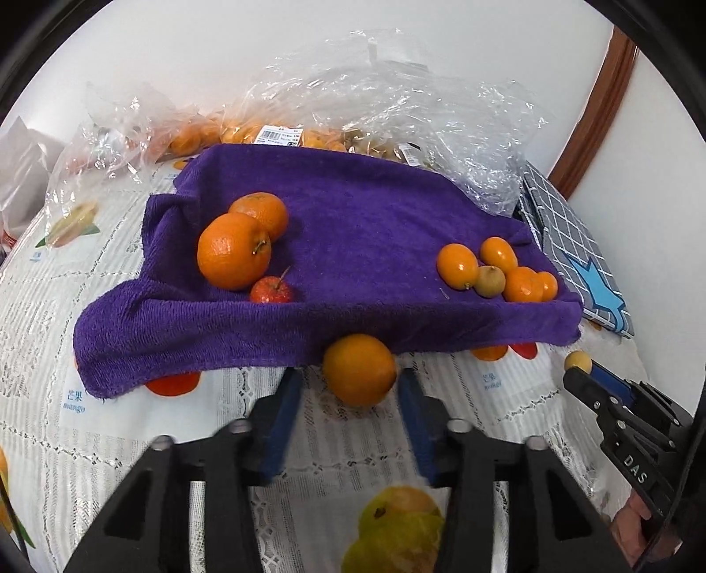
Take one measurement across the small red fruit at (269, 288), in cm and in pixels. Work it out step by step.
True size ~ 2.0 cm
Edges: (250, 292), (288, 285)
Size in pixels = sqrt((288 - 250)**2 + (292 - 285)**2) = 39 px
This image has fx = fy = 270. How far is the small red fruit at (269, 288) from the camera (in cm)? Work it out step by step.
Depth = focal length * true size / size in pixels = 270 * 2.0 / 39 = 13.8 cm
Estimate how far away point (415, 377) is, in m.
0.11
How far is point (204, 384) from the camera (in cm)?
11.2
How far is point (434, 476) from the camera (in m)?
0.06
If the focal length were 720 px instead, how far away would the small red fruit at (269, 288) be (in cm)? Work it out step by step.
Depth = focal length * true size / size in pixels = 720 * 2.0 / 39 = 36.9 cm
